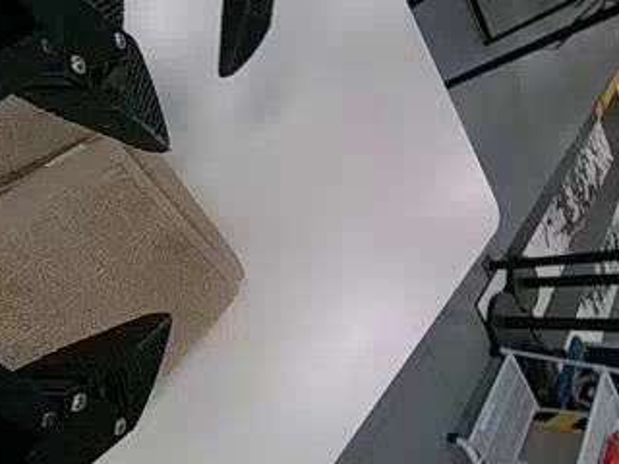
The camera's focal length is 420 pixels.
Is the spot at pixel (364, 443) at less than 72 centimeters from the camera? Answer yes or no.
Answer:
No
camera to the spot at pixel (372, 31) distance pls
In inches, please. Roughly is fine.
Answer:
22 inches
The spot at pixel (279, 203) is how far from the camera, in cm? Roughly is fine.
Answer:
43 centimeters
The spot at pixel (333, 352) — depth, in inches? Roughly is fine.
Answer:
17 inches
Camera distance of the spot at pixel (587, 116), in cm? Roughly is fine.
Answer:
351 centimeters
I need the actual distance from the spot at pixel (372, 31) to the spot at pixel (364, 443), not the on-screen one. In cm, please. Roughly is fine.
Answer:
141 centimeters
